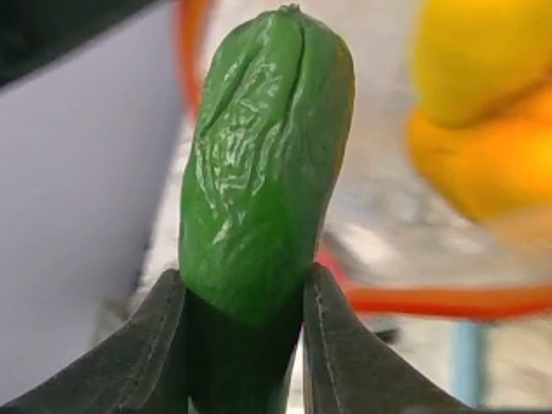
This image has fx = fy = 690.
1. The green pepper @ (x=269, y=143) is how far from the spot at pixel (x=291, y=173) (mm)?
7 millimeters
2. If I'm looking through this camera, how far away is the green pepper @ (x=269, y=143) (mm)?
I'd say 119 millimeters.
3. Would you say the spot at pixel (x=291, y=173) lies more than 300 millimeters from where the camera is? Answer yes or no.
no
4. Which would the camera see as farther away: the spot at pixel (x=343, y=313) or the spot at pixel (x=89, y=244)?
The spot at pixel (x=89, y=244) is deeper.
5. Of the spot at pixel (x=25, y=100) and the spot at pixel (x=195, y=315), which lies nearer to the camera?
The spot at pixel (x=195, y=315) is closer.
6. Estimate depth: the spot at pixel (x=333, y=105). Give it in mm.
It's roughly 124 millimeters from the lens.
